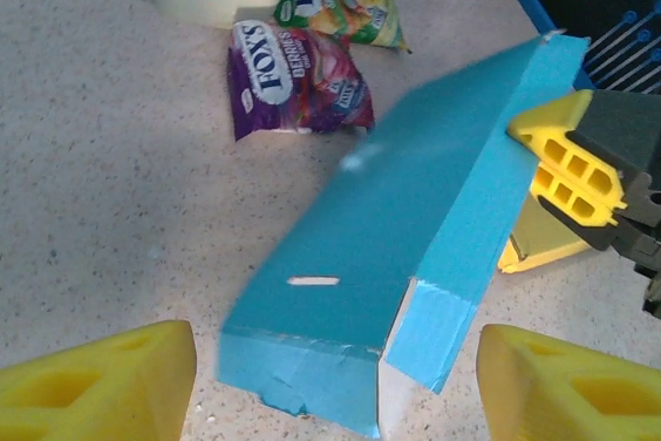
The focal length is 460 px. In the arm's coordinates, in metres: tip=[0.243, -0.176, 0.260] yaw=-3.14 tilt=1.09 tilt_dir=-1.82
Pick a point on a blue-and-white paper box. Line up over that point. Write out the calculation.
Blue-and-white paper box: at (399, 239)
Where the gripper would land: (167, 424)
Gap right in the image ≈ 0.066 m
Gap up in the image ≈ 0.068 m
Image right, in the arm's axes = (cos(yaw), sin(yaw)) = (cos(-3.14), sin(-3.14)) = (-1.000, -0.002)
Image up, in the arm's axes = (-sin(yaw), cos(yaw)) = (0.002, -1.000)
Move = gap right * image right + gap up * image up = 0.066 * (-1.000, -0.002) + 0.068 * (0.002, -1.000) = (-0.066, -0.068) m
Target = tip + move = (0.243, -0.176) + (-0.066, -0.068) = (0.177, -0.244) m
Distance to move = sqrt((-0.066)^2 + (-0.068)^2) = 0.095 m
Lined up before the move (within 0.02 m)? 0.095 >= 0.02, so no
